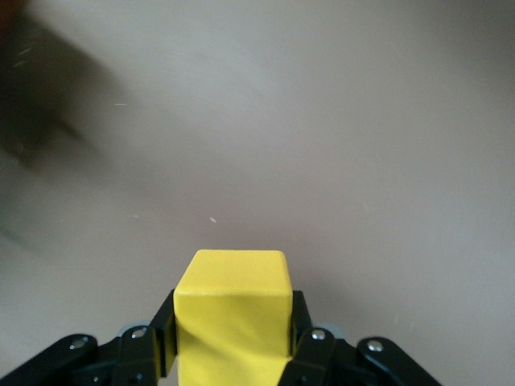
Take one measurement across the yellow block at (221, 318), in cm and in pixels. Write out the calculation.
True span: about 4.9 cm
Edge pixels: (176, 318), (290, 318)
Span in the image = 290 - 176 = 114 px
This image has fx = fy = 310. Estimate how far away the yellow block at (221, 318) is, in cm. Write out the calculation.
Depth = focal length * true span / span in the image = 310 * 4.9 / 114 = 13.3 cm
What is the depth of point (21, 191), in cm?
41.6
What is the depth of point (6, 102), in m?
0.41
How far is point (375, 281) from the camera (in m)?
0.40
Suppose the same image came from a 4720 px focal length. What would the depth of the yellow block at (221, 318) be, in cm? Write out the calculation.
Depth = focal length * true span / span in the image = 4720 * 4.9 / 114 = 202.9 cm
